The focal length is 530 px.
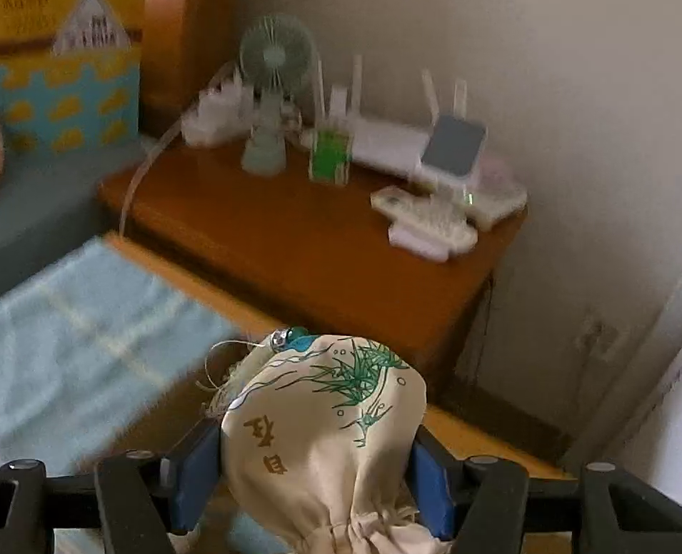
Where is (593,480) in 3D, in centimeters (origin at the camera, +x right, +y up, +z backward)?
(4.6, -3.6, -8.3)

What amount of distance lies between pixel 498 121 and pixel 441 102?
93mm

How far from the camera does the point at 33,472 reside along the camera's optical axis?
7.9 cm

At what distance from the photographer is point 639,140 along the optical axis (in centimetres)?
65.4

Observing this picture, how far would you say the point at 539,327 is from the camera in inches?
34.86

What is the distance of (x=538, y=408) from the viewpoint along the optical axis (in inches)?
37.76

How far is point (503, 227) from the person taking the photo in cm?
70.5

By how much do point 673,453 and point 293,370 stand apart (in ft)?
2.12

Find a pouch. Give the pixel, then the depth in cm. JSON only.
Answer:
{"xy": [326, 450], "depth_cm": 12.9}

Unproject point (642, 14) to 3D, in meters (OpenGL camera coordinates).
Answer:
(0.408, 0.358, -0.570)

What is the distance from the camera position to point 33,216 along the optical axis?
61.8 centimetres

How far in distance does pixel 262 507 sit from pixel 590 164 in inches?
29.14

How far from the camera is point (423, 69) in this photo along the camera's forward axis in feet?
2.55

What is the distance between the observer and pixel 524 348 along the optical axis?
922 millimetres

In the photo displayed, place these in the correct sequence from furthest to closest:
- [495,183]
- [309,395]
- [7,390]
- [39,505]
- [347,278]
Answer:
[495,183], [347,278], [7,390], [309,395], [39,505]

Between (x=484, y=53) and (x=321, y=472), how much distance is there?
2.417 feet

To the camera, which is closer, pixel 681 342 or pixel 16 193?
pixel 16 193

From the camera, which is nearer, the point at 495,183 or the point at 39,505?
the point at 39,505
